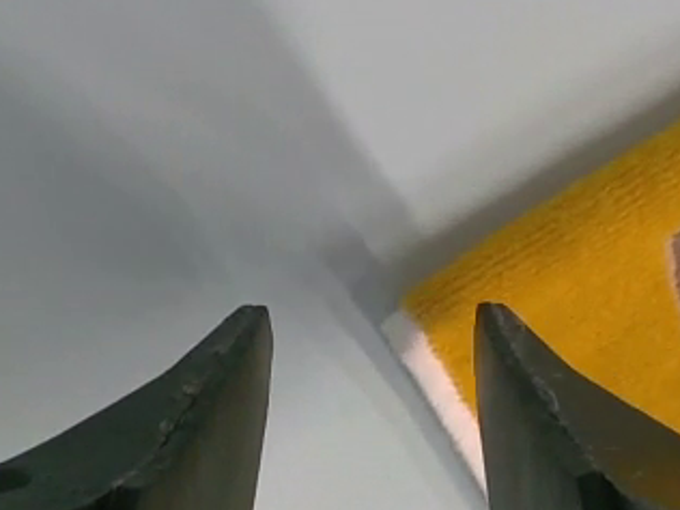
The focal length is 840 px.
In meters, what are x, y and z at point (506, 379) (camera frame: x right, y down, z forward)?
(0.023, 0.017, 0.117)

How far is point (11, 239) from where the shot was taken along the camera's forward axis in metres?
0.142

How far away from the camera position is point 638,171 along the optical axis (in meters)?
0.176

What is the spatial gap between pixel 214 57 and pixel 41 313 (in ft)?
0.176

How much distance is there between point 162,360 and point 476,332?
0.062 meters

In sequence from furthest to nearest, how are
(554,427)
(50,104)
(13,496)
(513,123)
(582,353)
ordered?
(582,353)
(513,123)
(50,104)
(554,427)
(13,496)

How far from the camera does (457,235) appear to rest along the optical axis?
0.169 metres

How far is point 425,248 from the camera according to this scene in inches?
6.60

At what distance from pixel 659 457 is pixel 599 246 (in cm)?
10.4

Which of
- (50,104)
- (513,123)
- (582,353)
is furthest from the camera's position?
(582,353)

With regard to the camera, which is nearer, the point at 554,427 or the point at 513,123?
the point at 554,427

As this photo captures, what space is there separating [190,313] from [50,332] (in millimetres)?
24

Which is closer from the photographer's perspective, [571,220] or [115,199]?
[115,199]

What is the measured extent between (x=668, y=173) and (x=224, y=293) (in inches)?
3.88

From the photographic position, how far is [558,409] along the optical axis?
0.095 m

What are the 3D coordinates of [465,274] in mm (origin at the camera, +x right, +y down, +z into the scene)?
(26, 3, 173)

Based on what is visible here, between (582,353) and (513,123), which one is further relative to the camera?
(582,353)

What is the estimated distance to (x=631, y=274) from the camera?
0.185 m

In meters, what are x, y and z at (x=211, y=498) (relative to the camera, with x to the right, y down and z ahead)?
(-0.016, 0.029, 0.102)

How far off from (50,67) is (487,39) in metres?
0.077

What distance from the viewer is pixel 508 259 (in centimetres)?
17.5

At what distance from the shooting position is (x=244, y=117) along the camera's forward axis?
0.477 ft

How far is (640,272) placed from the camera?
18.6 centimetres
